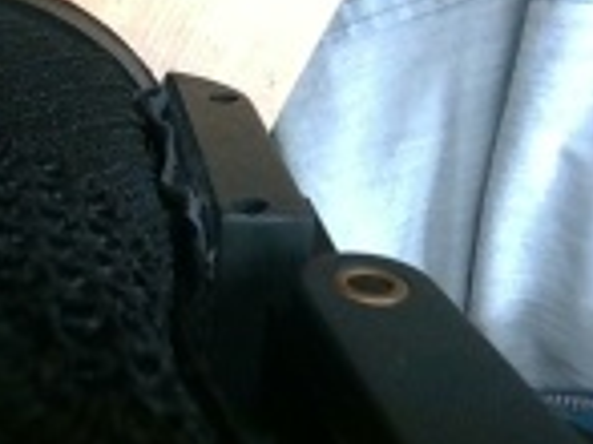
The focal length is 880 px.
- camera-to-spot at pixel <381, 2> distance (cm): 36.5
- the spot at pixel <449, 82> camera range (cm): 36.5
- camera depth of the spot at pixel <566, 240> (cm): 35.3
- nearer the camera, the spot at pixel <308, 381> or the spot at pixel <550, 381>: spot at pixel <308, 381>
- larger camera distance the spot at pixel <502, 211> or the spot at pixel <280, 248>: spot at pixel <502, 211>
